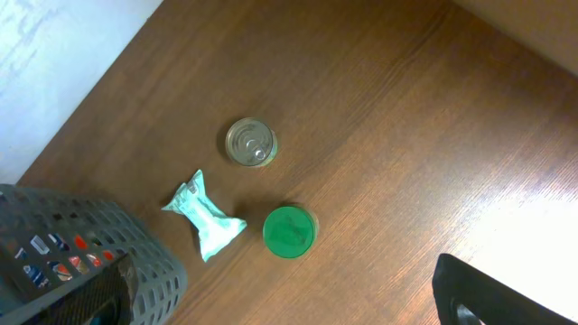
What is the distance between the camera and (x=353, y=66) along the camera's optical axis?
1.510 feet

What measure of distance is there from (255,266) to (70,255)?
9.59 inches

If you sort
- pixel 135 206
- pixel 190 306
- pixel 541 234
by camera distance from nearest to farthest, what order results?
1. pixel 541 234
2. pixel 190 306
3. pixel 135 206

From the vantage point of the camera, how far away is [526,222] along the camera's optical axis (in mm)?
398

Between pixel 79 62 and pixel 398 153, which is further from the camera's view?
pixel 79 62

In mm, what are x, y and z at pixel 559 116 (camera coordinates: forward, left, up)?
(404, -380, 62)

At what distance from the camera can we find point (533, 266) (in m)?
0.392

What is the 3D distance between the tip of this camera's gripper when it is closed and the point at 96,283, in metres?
0.053

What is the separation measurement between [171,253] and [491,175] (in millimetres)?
500

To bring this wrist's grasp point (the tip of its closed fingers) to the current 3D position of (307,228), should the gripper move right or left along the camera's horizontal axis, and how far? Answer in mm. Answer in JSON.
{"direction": "right", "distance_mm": 27}

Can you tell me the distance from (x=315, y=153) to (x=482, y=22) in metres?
0.316

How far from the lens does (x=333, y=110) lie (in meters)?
0.459

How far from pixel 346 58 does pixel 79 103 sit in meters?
0.490

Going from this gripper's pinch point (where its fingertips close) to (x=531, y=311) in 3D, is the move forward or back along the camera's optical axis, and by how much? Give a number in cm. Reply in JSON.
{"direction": "back", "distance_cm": 3.4}

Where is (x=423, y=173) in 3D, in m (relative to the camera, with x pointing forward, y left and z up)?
(0.428, -0.200, -0.018)

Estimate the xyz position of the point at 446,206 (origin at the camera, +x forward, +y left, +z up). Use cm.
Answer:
(41.8, -23.0, -6.4)

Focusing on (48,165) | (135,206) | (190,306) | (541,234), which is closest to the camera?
(541,234)

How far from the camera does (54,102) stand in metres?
0.502

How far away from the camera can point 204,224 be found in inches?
16.96

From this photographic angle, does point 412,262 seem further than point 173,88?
No

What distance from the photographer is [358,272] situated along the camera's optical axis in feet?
1.409

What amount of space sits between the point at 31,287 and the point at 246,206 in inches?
10.86

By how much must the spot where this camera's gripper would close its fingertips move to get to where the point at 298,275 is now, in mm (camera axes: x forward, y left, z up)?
(349, -19, -138)

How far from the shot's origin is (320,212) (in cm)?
44.7

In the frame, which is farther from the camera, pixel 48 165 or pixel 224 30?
pixel 48 165

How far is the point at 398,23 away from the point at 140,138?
46.9 centimetres

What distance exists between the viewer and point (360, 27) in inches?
18.27
